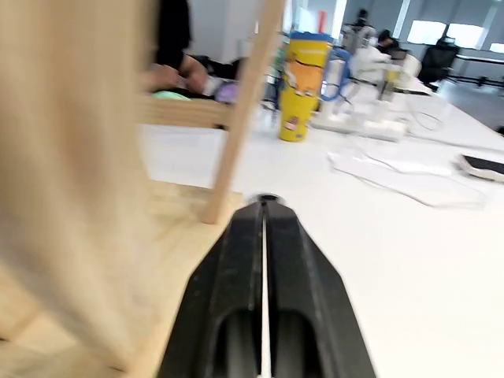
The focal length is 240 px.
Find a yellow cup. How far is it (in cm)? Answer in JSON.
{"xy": [309, 49], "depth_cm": 43.5}
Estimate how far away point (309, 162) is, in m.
0.45
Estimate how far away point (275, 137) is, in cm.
56.3
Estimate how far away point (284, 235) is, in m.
0.07
